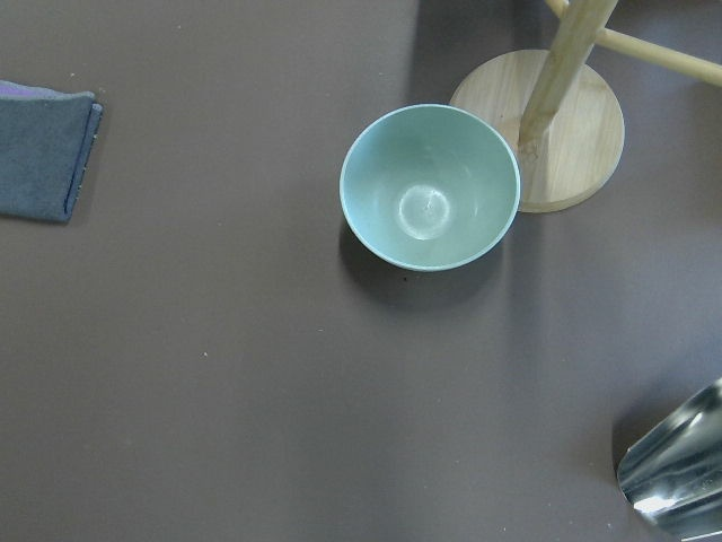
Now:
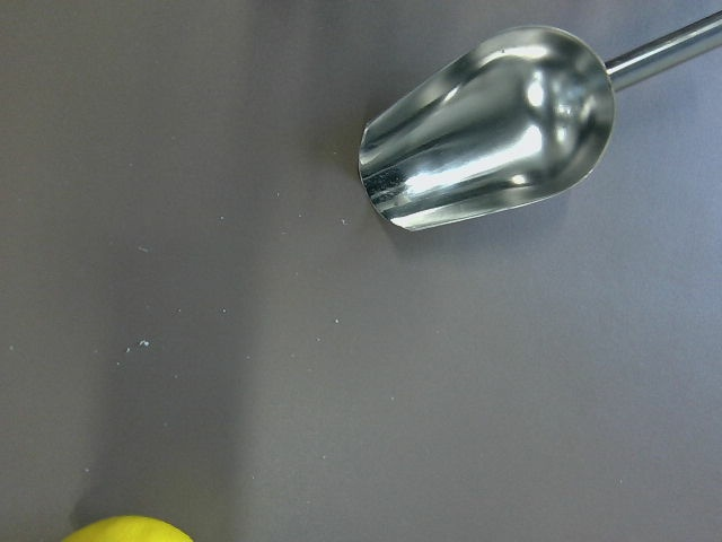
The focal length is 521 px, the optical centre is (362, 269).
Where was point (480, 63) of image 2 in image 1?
[718, 394]
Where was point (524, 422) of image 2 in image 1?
out of view
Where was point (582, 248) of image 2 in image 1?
out of view
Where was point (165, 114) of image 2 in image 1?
[451, 443]
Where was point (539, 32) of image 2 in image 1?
out of view
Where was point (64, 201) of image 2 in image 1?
[379, 522]
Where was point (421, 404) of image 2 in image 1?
out of view
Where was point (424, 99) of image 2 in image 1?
[674, 424]
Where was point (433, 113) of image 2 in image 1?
[682, 435]
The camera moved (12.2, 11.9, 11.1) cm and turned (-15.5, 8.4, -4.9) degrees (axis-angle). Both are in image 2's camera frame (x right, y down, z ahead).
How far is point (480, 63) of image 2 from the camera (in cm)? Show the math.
In image 1: (718, 394)
Lens distortion: small
Corrected for the turn = (718, 394) rotated by (15.5, -8.4, 4.9) degrees = (602, 270)
Disparity in y = 270 - 63 = 207 px
Pixels from centre = 270 - 269 = 1 px
Depth = (focal length * move down - pixels from centre * move ahead) / disparity = (521 * 11.9 - 1 * 11.1) / 207 = (6199.9 - 11.1) / 207 = 6188.8 / 207 = 29.9 cm
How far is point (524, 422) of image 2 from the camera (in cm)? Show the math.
In image 1: out of view, so can't triangulate
Depth: about 34.4 cm
